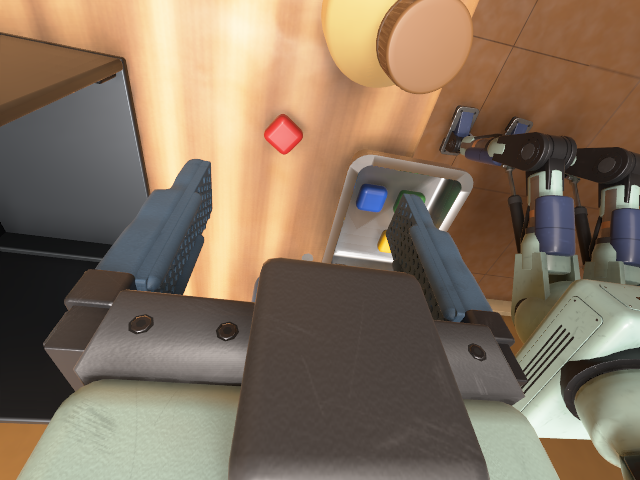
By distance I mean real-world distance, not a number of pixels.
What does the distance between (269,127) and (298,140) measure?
0.91 inches

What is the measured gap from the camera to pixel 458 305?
10.1 cm

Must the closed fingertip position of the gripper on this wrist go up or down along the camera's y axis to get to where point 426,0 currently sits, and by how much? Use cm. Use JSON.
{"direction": "up", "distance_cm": 4.5}

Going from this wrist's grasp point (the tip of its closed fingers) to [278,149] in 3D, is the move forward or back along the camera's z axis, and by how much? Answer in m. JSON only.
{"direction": "forward", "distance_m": 0.074}

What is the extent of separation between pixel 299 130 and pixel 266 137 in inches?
0.99

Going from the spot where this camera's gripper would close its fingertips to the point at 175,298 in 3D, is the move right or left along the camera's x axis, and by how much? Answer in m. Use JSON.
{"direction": "left", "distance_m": 0.027}

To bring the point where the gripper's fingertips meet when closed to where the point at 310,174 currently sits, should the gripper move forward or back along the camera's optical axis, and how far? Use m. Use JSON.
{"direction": "forward", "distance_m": 0.102}

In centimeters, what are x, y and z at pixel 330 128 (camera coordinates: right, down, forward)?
(0.8, -8.6, 23.4)

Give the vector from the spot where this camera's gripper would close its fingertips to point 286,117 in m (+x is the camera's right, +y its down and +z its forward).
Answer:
(-0.018, -0.069, 0.062)

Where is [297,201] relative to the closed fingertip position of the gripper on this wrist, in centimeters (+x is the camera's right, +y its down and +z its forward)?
(-1.4, -1.5, 11.9)

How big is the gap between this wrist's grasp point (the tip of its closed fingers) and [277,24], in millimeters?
122

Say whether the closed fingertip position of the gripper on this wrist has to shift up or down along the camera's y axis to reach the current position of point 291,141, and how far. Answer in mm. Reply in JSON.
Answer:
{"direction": "up", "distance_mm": 54}

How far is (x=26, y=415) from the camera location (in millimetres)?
185

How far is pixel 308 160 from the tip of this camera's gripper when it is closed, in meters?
0.104

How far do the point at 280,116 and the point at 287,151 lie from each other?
2.6 centimetres

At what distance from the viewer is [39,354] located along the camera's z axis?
21.2cm

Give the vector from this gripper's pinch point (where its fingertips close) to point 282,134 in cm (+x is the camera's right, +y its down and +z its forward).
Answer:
(-2.1, -5.8, 6.6)

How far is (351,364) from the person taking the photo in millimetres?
43

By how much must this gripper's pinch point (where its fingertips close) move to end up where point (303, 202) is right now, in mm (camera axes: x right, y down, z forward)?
(-8, -14, 120)

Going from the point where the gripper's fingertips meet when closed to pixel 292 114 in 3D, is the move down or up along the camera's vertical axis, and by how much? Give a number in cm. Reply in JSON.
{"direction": "up", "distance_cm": 7.4}
